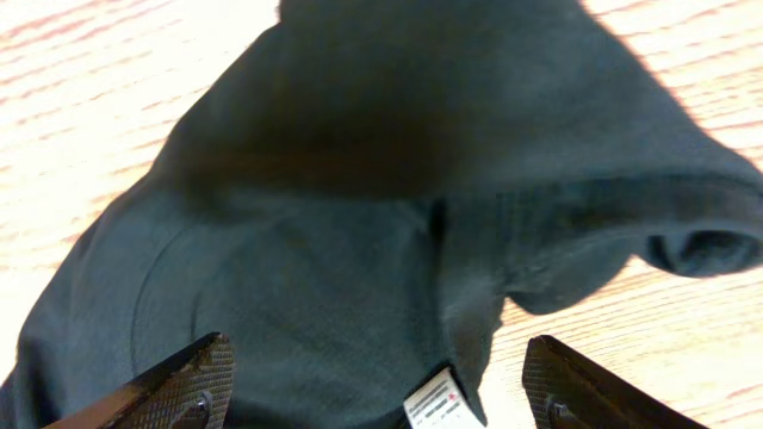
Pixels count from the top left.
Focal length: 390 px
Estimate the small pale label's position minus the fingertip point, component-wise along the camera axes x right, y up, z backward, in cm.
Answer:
(3.2, -6.8, -10.6)
